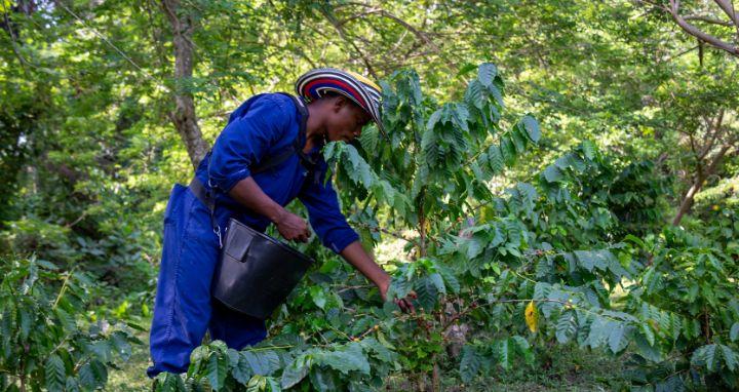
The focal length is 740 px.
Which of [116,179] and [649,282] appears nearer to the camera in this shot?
[649,282]

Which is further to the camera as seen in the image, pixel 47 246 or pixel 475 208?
pixel 47 246

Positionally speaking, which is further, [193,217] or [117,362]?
[117,362]

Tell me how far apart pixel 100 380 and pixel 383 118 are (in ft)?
5.21

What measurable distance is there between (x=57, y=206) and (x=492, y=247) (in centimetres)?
1012

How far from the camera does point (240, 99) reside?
9.31 m

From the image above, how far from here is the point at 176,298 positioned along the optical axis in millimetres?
2719

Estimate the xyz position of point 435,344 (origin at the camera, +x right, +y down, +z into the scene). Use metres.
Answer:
(0.27, 0.60, 3.00)

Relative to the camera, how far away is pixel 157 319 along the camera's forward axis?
8.99 ft

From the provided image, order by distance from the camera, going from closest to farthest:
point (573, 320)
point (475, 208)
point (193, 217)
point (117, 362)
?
point (573, 320) < point (193, 217) < point (475, 208) < point (117, 362)

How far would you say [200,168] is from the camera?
9.64 feet

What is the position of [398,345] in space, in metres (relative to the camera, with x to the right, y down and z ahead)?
(0.12, 0.62, 3.07)

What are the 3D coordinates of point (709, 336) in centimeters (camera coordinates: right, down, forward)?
(160, 66, 346)

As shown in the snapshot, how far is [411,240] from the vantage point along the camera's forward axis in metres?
3.22

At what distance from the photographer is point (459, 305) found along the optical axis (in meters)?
3.49

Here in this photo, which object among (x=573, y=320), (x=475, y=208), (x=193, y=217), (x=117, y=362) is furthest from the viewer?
(x=117, y=362)

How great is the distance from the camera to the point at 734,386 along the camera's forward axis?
127 inches

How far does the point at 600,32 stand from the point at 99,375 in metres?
6.81

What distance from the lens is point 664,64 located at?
8.53 m

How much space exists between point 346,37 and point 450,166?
453cm

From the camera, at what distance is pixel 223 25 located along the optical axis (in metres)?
7.07

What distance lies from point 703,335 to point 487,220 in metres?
1.27

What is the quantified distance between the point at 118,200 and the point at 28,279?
831cm
